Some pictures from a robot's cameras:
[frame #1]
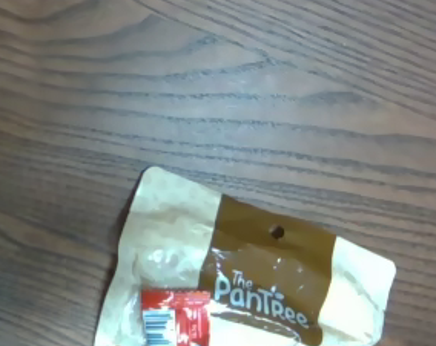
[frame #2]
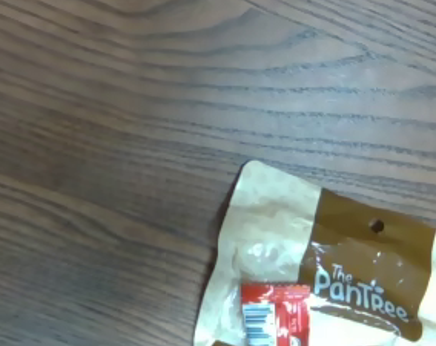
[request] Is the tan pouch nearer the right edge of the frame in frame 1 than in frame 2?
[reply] no
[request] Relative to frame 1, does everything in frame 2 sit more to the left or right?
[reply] right
